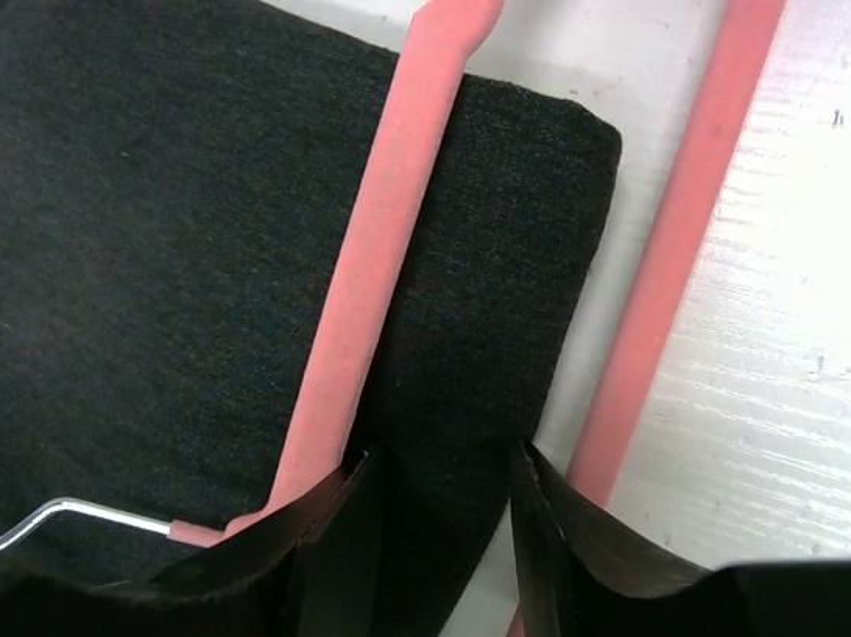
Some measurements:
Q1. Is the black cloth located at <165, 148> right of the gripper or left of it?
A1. left

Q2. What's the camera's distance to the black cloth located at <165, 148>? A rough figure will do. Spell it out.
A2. fifteen centimetres

